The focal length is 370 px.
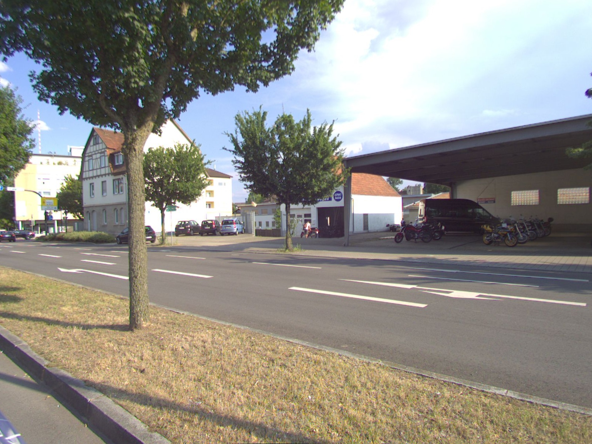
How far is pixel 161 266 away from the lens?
13.5 m

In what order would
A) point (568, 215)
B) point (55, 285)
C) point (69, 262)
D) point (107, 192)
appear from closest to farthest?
point (55, 285)
point (69, 262)
point (568, 215)
point (107, 192)

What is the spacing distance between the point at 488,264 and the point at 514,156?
43.5 ft

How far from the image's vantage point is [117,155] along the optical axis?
36.9 meters

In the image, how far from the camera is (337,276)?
10.4m

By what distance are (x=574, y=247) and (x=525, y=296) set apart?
490 inches

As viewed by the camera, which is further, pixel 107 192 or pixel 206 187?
pixel 107 192

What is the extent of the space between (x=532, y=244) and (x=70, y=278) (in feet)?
66.4

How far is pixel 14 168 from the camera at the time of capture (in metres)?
12.0

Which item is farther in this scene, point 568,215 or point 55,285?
point 568,215

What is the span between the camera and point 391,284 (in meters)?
8.88

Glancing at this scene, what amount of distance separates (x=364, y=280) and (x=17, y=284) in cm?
852

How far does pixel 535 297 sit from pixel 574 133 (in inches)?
575

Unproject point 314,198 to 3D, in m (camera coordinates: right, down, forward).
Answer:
(0.96, -1.18, 19.19)

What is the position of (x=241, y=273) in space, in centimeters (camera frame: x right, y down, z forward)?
(-166, 153, 1113)

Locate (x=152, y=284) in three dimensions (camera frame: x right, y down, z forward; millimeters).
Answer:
(-3672, 1550, 9239)

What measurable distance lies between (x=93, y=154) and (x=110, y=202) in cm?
637

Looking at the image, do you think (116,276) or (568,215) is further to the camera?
(568,215)

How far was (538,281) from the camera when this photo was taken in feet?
30.9

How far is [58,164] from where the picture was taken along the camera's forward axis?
66.4 meters

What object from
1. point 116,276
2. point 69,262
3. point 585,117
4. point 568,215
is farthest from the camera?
point 568,215

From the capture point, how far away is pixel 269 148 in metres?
19.1

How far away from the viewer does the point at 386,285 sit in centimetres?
884
